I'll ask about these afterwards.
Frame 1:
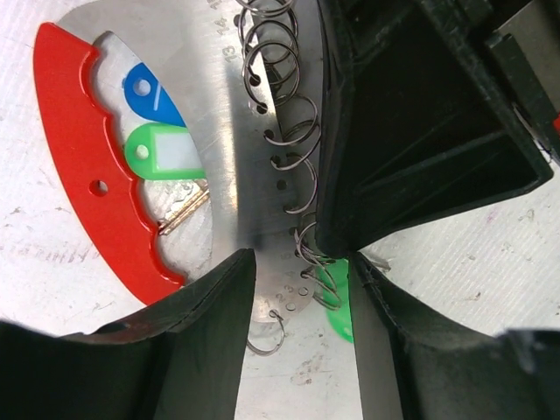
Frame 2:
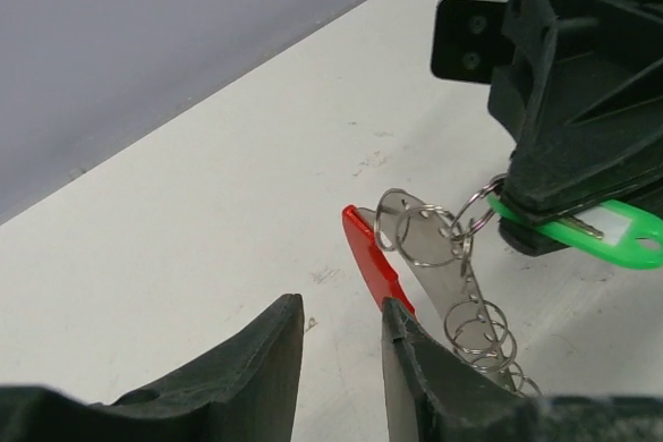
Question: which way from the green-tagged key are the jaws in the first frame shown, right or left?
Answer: Right.

